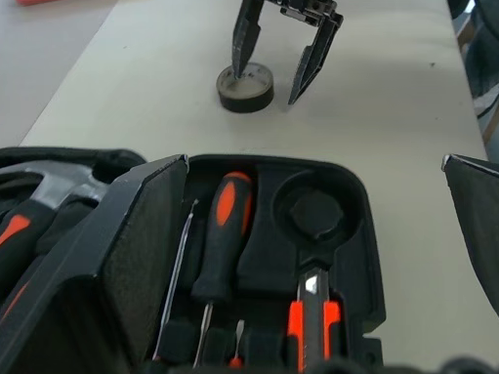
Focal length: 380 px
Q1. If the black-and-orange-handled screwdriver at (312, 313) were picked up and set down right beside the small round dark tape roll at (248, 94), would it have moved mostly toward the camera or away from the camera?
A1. away from the camera

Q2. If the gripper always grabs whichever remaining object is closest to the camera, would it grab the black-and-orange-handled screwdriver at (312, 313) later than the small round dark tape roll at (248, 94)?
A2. no

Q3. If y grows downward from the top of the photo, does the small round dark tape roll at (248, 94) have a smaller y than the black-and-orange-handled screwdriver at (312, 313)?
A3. yes

